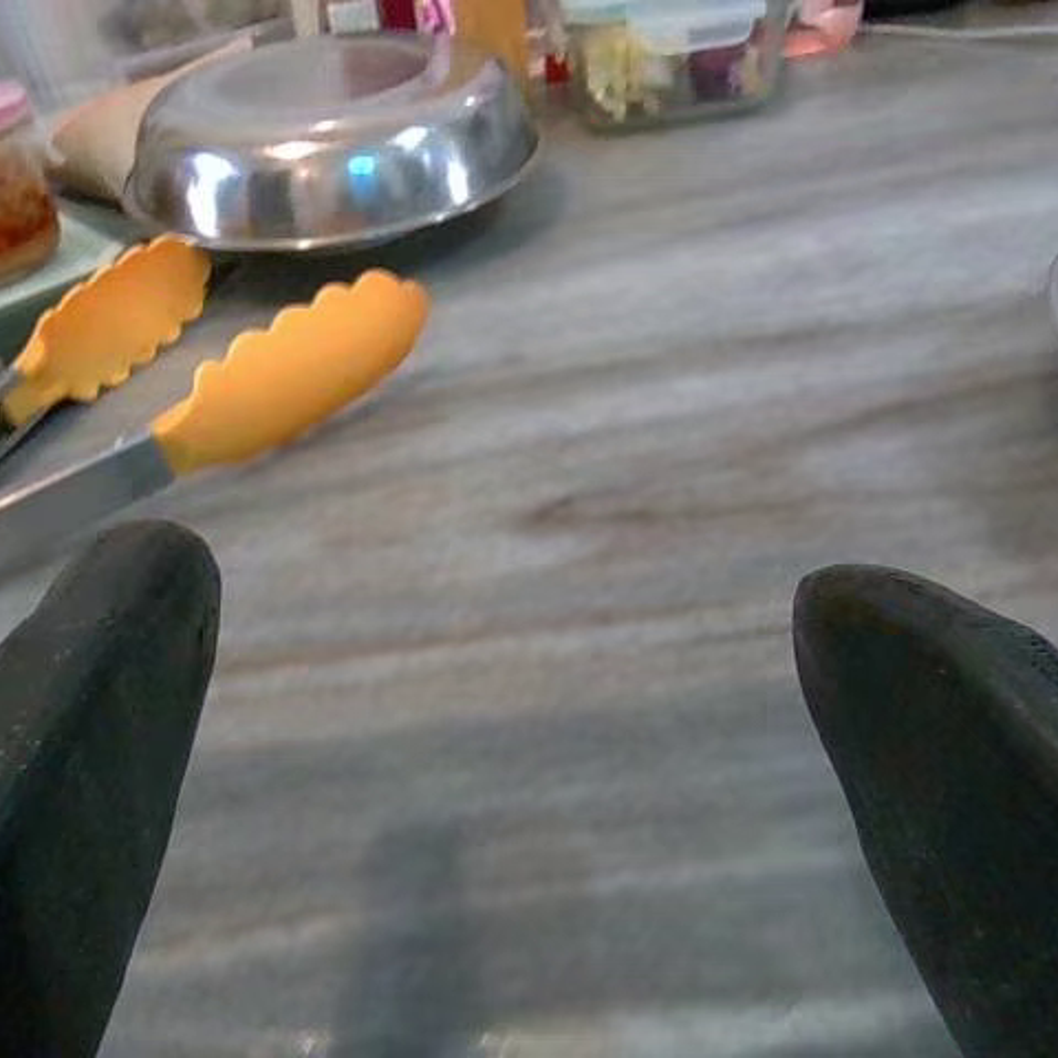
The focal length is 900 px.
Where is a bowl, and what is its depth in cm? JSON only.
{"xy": [320, 142], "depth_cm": 30.2}
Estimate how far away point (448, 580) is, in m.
0.194
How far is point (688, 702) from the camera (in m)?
0.160
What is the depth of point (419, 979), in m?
0.130
